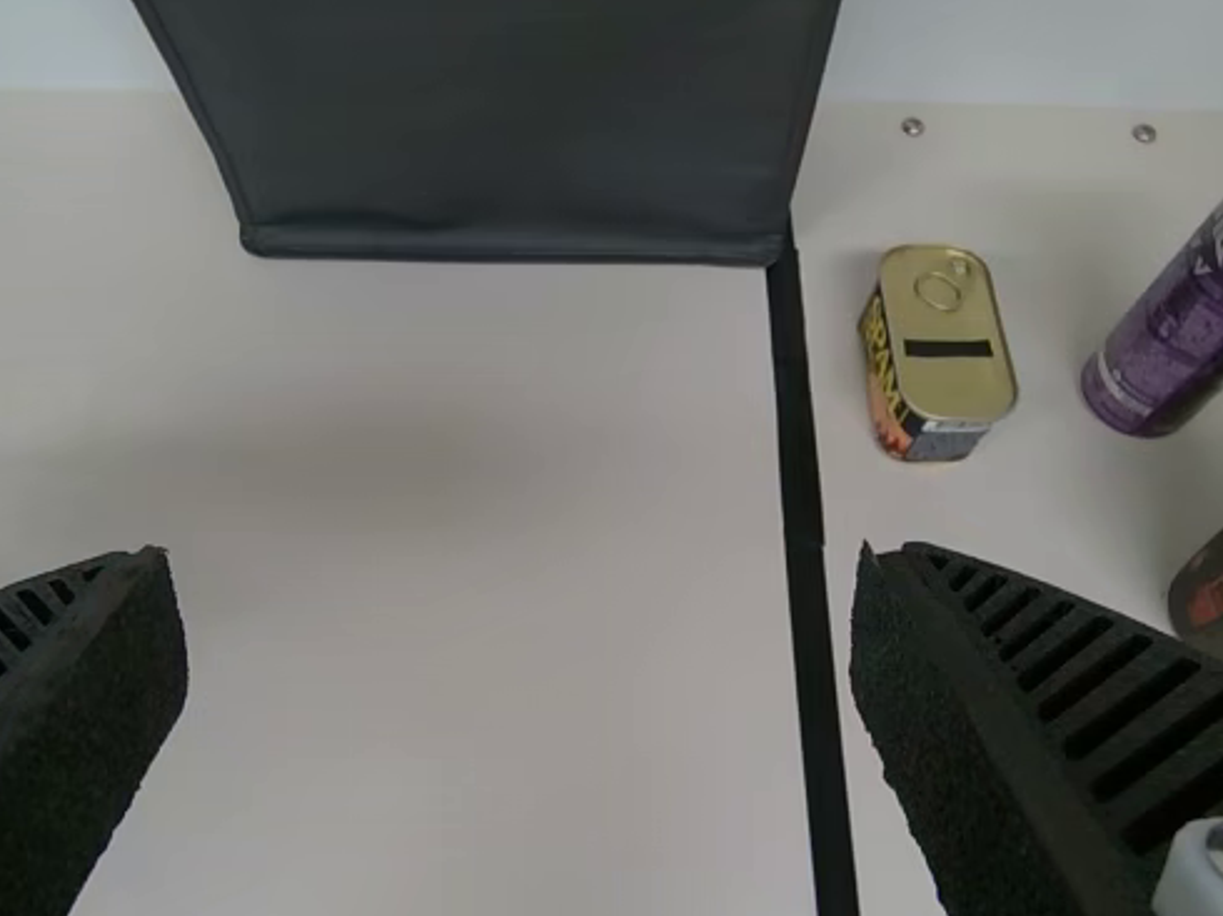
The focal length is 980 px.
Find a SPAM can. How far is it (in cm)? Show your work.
Position in the image: (939, 363)
Endpoints: (918, 244), (954, 461)
Size in the image = sqrt((954 - 918)^2 + (461 - 244)^2) = 220 px
Real size ≈ 11.0 cm
Depth = focal length * real size / size in the image = 980 * 11.0 / 220 = 49.0 cm
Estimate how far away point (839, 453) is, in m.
0.493
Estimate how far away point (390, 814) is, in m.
0.416
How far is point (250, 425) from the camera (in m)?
0.494
